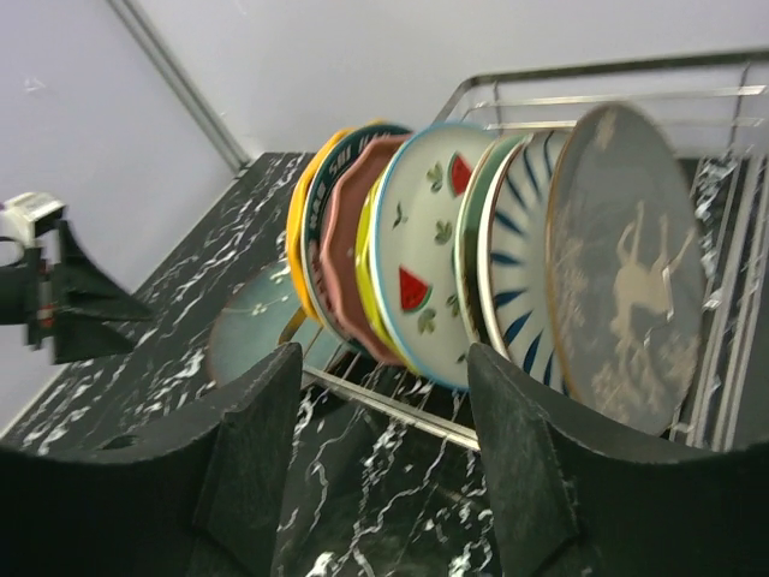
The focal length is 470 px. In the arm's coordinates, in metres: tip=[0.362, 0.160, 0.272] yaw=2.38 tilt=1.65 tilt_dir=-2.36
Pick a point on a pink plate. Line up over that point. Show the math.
Pink plate: pixel (338, 247)
Spot straight below the gripper: (521, 568)
Offset right in the image: about -0.071 m
Offset up in the image: about 0.183 m
Image right, in the arm's axes = (cos(yaw), sin(yaw)) = (cos(2.38), sin(2.38)) = (-0.724, 0.690)
Image up, in the arm's axes = (-sin(yaw), cos(yaw)) = (-0.690, -0.724)
Move = offset right * image right + offset up * image up = -0.071 * (-0.724, 0.690) + 0.183 * (-0.690, -0.724) = (-0.075, -0.181) m
Goal = tip + move = (0.362, 0.160) + (-0.075, -0.181) = (0.287, -0.021) m
Distance to move = sqrt((-0.075)^2 + (-0.181)^2) = 0.196 m
Lined up to begin with (within 0.02 m)? 0.196 >= 0.02, so no
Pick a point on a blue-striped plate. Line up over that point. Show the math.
Blue-striped plate: pixel (511, 247)
Spot straight below the gripper: (521, 568)
Offset right in the image: about 0.049 m, after correcting for the viewing angle (in raw pixels, the point is left of the landing spot)
Offset up in the image: about 0.134 m
Image right, in the arm's axes = (cos(yaw), sin(yaw)) = (cos(2.38), sin(2.38)) = (-0.724, 0.690)
Image up, in the arm's axes = (-sin(yaw), cos(yaw)) = (-0.690, -0.724)
Move = offset right * image right + offset up * image up = 0.049 * (-0.724, 0.690) + 0.134 * (-0.690, -0.724) = (-0.128, -0.063) m
Goal = tip + move = (0.362, 0.160) + (-0.128, -0.063) = (0.234, 0.097) m
Distance to move = sqrt((-0.128)^2 + (-0.063)^2) = 0.143 m
Lined up to begin with (within 0.02 m)? 0.143 >= 0.02, so no
